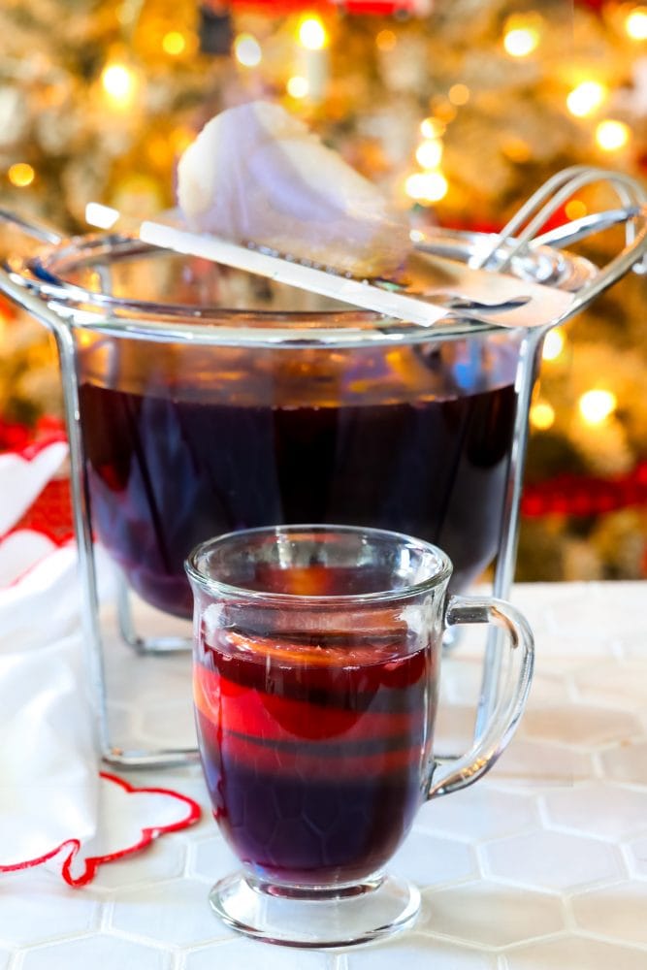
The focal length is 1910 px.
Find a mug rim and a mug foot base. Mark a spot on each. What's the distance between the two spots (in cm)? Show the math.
Mug rim: at (312, 598), depth: about 60.6 cm
Mug foot base: at (315, 912), depth: about 64.3 cm
Difference across the image: about 10.8 cm
Depth difference = 64.3 - 60.6 = 3.7 cm
Straight-line distance = sqrt(difference across the image^2 + depth difference^2) = sqrt(10.8^2 + 3.7^2) = 11.4 cm
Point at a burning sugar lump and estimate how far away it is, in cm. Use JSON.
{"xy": [286, 194], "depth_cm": 73.4}
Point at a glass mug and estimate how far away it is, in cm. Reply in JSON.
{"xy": [329, 718], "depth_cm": 62.0}
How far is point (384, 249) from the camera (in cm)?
73.8
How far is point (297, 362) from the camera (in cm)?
73.8
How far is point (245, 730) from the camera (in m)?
0.630
